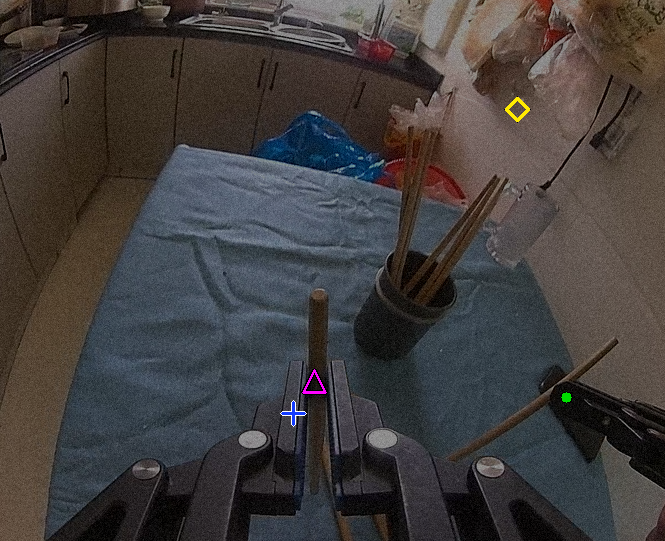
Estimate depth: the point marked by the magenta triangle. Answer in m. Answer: 0.114 m
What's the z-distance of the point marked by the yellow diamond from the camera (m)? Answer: 0.845 m
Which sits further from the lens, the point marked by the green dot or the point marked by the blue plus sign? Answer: The point marked by the green dot
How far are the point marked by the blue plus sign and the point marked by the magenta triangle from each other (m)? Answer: 0.025 m
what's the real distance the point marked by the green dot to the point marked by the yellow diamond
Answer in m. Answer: 0.983 m
